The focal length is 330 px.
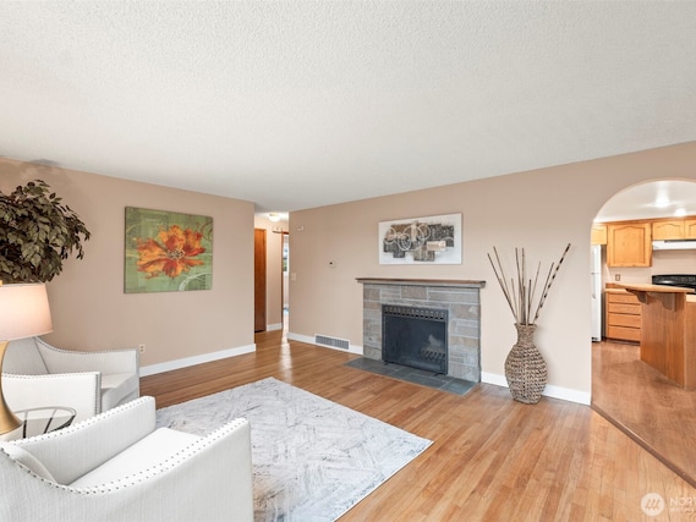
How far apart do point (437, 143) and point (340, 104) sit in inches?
41.3

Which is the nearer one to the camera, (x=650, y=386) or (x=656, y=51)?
(x=656, y=51)

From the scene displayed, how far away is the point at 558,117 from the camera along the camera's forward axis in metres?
2.26

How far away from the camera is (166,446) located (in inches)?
62.8

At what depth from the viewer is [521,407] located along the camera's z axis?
10.0 feet

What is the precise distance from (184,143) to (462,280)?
3.23 meters

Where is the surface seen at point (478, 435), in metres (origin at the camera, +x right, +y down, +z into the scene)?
(1.05, 1.40, 2.56)

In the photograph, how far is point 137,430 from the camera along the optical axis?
1676 millimetres

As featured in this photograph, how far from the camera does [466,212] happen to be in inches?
156

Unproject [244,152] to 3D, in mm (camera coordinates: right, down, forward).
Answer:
(-939, -995, 3025)

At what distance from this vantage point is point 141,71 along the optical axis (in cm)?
179

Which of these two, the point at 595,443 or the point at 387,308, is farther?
the point at 387,308

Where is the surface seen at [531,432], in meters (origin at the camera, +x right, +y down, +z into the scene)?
(1.51, 1.40, 2.60)

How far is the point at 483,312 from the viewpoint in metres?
3.79

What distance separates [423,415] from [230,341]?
3.23m

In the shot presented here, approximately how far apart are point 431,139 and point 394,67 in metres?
1.07

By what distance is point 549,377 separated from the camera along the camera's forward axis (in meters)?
3.31

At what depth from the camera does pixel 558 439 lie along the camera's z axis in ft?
8.13

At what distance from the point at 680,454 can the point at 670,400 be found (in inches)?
47.8

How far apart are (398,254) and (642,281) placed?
190 inches

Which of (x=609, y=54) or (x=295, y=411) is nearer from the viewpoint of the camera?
(x=609, y=54)

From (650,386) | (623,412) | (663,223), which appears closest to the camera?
(623,412)

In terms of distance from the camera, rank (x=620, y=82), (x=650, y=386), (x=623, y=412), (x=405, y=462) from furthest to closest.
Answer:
(x=650, y=386) → (x=623, y=412) → (x=405, y=462) → (x=620, y=82)
